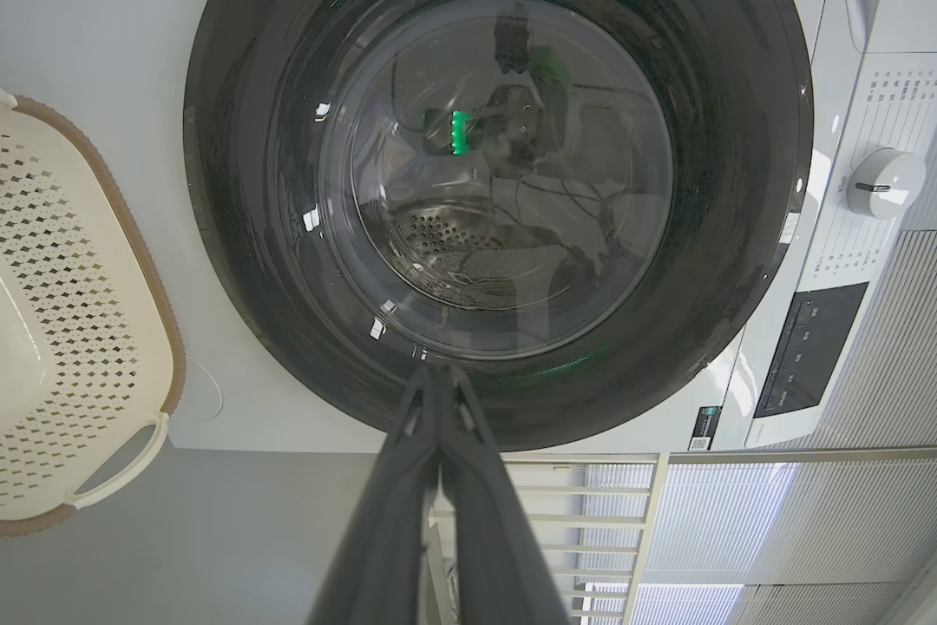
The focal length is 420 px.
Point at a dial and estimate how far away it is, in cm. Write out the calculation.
Pixel: (883, 180)
Endpoints: (877, 218), (894, 148)
Size in the image = √((894 − 877)² + (218 − 148)²) = 72 px
Actual size ≈ 4.9 cm
Depth = focal length × actual size ÷ size in the image = 420 × 4.9 ÷ 72 = 28.6 cm
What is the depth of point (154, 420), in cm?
37.5
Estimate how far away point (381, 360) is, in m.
0.39
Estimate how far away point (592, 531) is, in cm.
141.4
